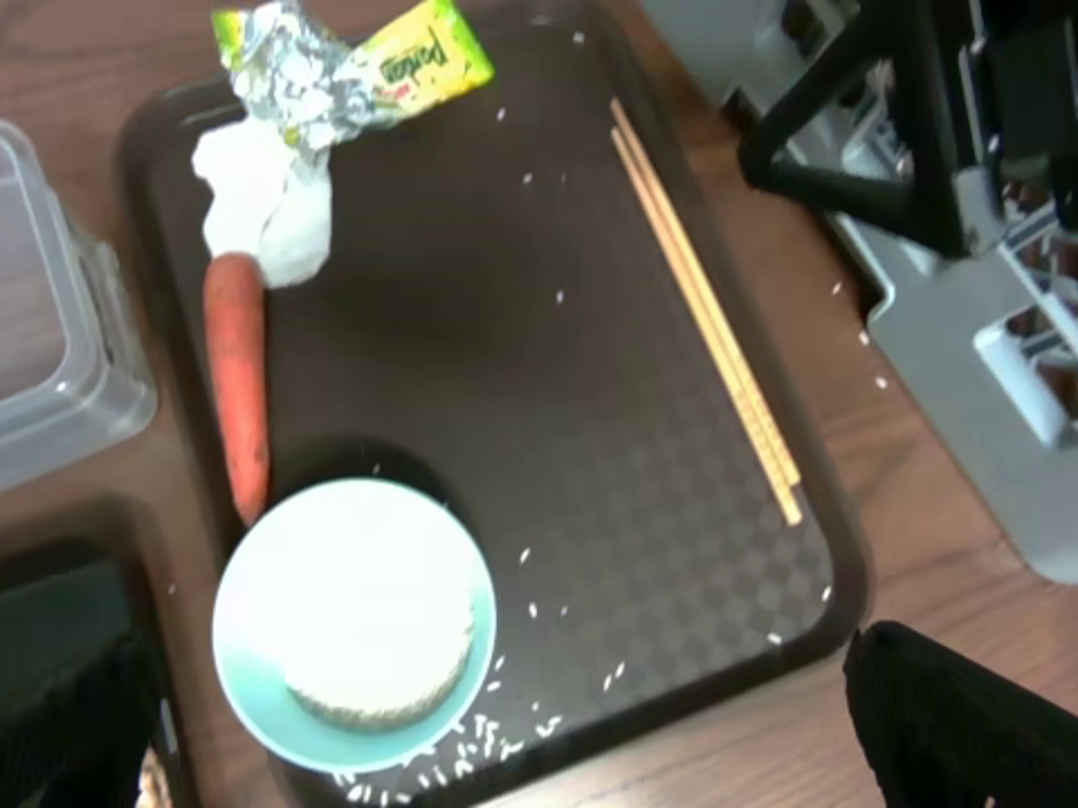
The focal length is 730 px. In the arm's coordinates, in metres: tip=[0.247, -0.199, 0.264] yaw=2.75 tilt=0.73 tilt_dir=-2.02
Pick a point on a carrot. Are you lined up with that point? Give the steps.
Carrot: at (234, 279)
Going straight down, the gripper lands at: (472, 622)
Offset right in the picture ≈ -0.123 m
Offset up in the picture ≈ 0.164 m
Picture right, in the arm's axes = (cos(yaw), sin(yaw)) = (cos(2.75), sin(2.75)) = (-0.924, 0.382)
Picture up, in the arm's axes = (-sin(yaw), cos(yaw)) = (-0.382, -0.924)
Move = offset right × picture right + offset up × picture up = -0.123 × (-0.924, 0.382) + 0.164 × (-0.382, -0.924) = (0.051, -0.199) m
New position = tip + move = (0.247, -0.199) + (0.051, -0.199) = (0.298, -0.398) m
Distance to move = √(0.051² + (-0.199)²) = 0.205 m
Lined up (within 0.02 m)? 0.205 ≥ 0.02, so no
